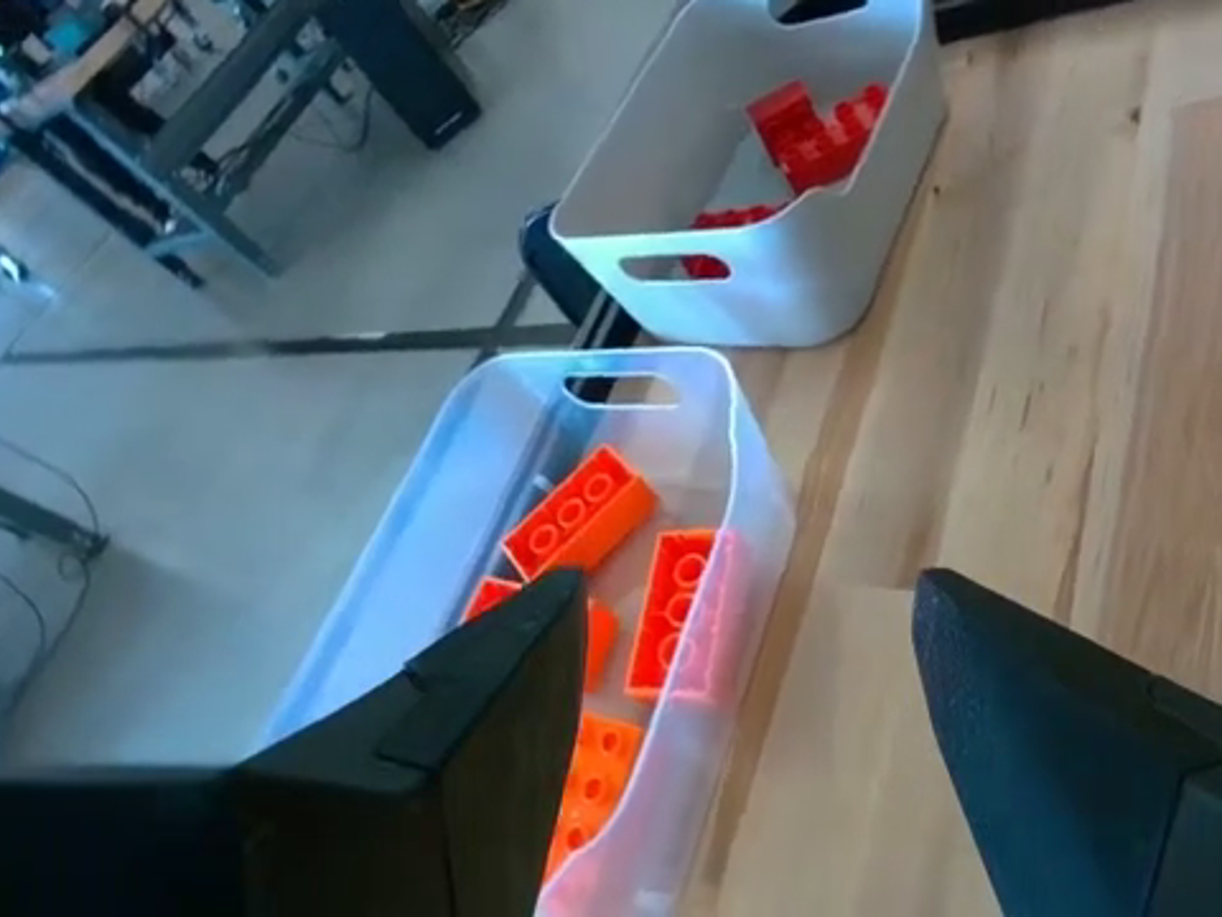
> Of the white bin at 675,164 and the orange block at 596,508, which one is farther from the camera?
The white bin.
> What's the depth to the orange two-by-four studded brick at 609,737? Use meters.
0.288 m.
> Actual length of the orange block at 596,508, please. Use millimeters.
64 mm.
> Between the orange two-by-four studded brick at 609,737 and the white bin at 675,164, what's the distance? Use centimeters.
30.8 cm.
